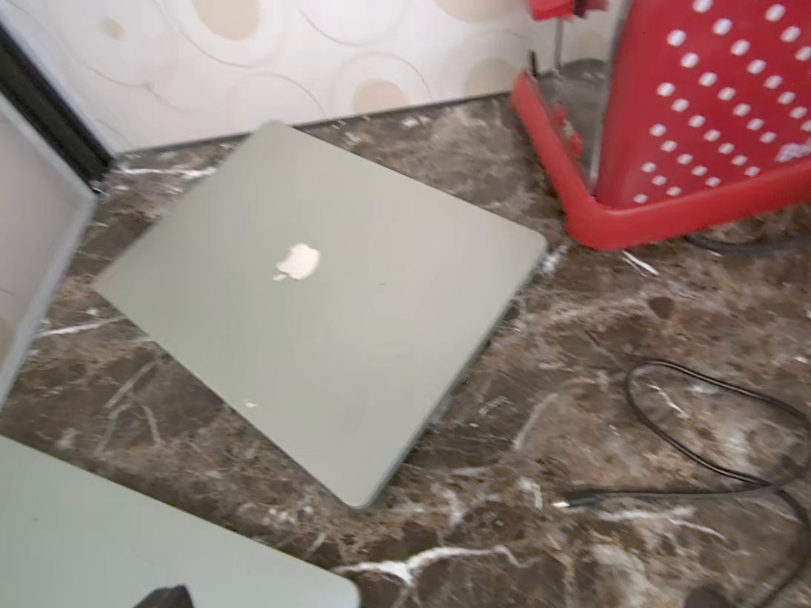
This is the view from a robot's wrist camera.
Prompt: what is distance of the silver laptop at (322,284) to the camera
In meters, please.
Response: 0.362

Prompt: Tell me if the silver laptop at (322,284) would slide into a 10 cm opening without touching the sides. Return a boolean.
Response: False

